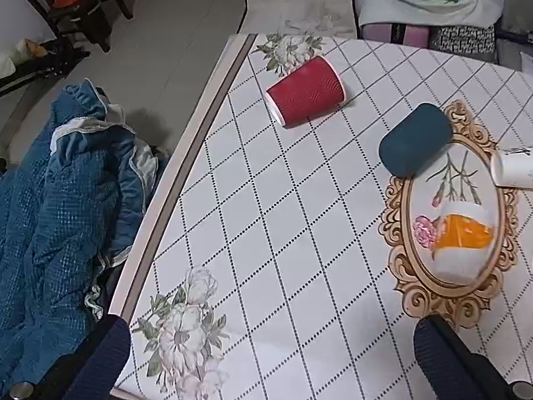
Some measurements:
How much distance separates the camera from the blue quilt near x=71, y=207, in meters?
about 0.811 meters

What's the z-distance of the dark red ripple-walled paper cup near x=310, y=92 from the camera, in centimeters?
about 48.6 centimeters

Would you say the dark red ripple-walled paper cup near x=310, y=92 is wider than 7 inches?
no

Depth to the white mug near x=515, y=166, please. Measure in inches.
about 15.6 inches

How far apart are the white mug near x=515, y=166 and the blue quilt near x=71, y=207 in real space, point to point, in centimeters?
about 96.2 centimeters

